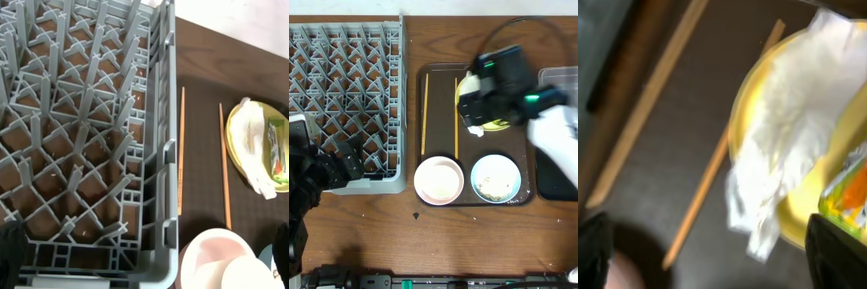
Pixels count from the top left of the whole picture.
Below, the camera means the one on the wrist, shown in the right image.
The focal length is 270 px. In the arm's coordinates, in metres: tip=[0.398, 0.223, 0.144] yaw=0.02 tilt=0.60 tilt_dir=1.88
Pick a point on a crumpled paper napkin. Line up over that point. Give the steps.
Crumpled paper napkin: pixel (800, 132)
Where the gripper would land: (735, 205)
Offset right in the image ≈ 0.050 m
Offset up in the image ≈ 0.057 m
Image right, in the arm's axes = (cos(yaw), sin(yaw)) = (cos(0.02), sin(0.02)) = (1.000, 0.020)
Image up, in the arm's axes = (-sin(yaw), cos(yaw)) = (-0.020, 1.000)
Move = offset right × image right + offset up × image up = 0.050 × (1.000, 0.020) + 0.057 × (-0.020, 1.000) = (0.049, 0.058) m
New position = tip + move = (0.398, 0.223) + (0.049, 0.058) = (0.447, 0.281) m
Distance to move = √(0.049² + 0.058²) = 0.076 m
Already lined up (within 0.02 m)? 0.076 ≥ 0.02, so no
